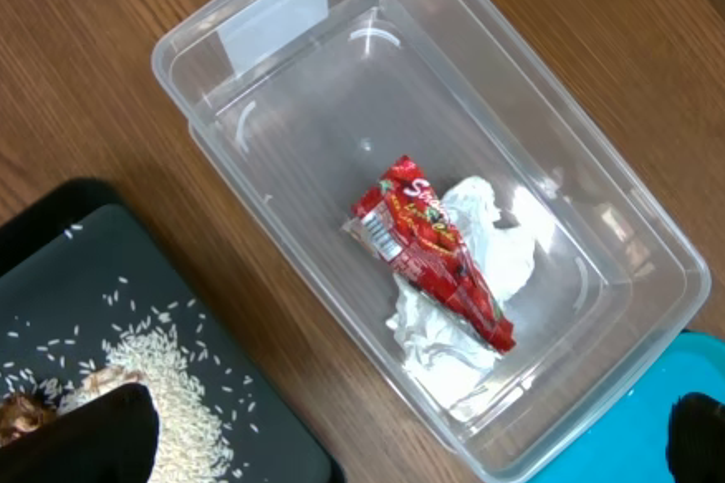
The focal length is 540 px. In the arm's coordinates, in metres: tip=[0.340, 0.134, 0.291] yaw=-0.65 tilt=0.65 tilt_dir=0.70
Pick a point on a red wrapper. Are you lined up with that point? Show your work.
Red wrapper: pixel (404, 229)
Going straight down, the gripper lands at: (342, 343)
Offset right in the picture ≈ 0.034 m
Offset up in the picture ≈ 0.073 m
Picture right, in the arm's axes = (cos(yaw), sin(yaw)) = (cos(-0.65), sin(-0.65)) = (0.796, -0.605)
Picture up, in the arm's axes = (-sin(yaw), cos(yaw)) = (0.605, 0.796)
Move = offset right * picture right + offset up * picture up = 0.034 * (0.796, -0.605) + 0.073 * (0.605, 0.796) = (0.071, 0.038) m
Goal = tip + move = (0.340, 0.134) + (0.071, 0.038) = (0.411, 0.172) m
Length of the move = sqrt(0.071^2 + 0.038^2) = 0.081 m
Lined up (within 0.02 m)? 0.081 >= 0.02, so no
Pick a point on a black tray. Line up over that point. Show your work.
Black tray: pixel (25, 286)
Going straight down, the gripper lands at: (342, 343)
Offset right in the picture ≈ -0.213 m
Offset up in the picture ≈ 0.034 m
Picture right, in the arm's axes = (cos(yaw), sin(yaw)) = (cos(-0.65), sin(-0.65)) = (0.796, -0.605)
Picture up, in the arm's axes = (-sin(yaw), cos(yaw)) = (0.605, 0.796)
Move = offset right * picture right + offset up * picture up = -0.213 * (0.796, -0.605) + 0.034 * (0.605, 0.796) = (-0.149, 0.156) m
Goal = tip + move = (0.340, 0.134) + (-0.149, 0.156) = (0.191, 0.290) m
Length of the move = sqrt((-0.149)^2 + 0.156^2) = 0.216 m
Lined up before moving (within 0.02 m)? 0.216 >= 0.02, so no
